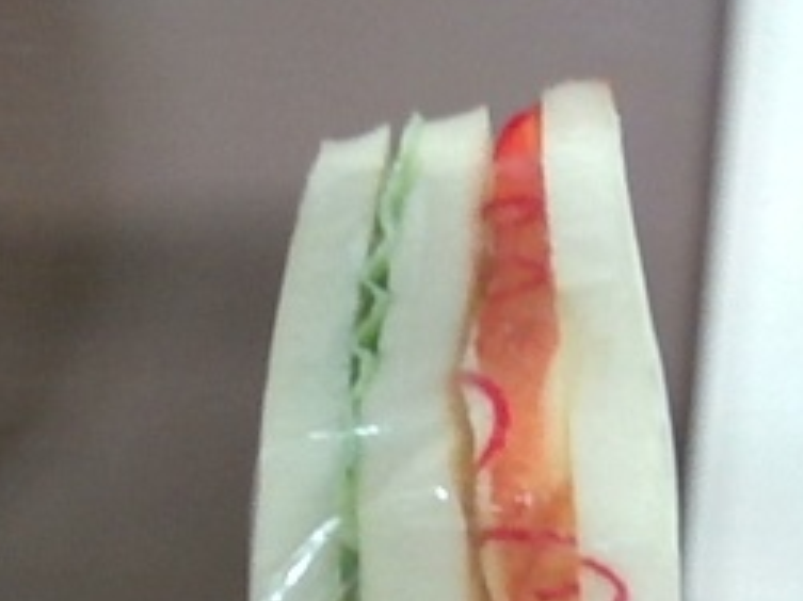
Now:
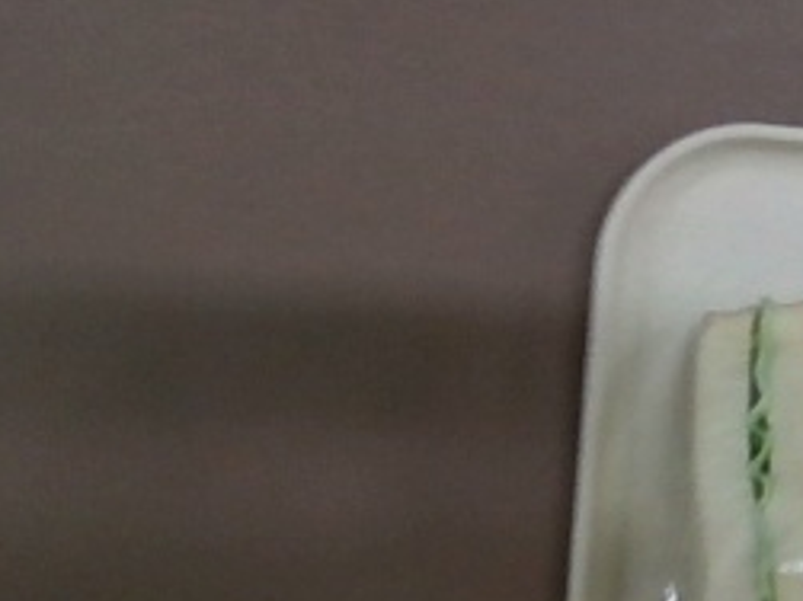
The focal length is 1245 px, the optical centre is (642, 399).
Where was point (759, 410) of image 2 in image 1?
moved
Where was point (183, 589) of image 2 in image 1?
hidden
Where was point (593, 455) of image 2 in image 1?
[734, 86]
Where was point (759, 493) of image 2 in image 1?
moved
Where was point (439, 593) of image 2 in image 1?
hidden
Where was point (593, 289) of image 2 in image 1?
out of view
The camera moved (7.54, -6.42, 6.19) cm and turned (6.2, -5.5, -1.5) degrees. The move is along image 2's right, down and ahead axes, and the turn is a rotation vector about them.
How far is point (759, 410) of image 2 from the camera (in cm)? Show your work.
Same point in image 1: it moved, so can't triangulate
Estimated depth: about 23.7 cm
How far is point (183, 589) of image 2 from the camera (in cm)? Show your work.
Same point in image 1: hidden, so can't triangulate
Estimated depth: about 31.9 cm
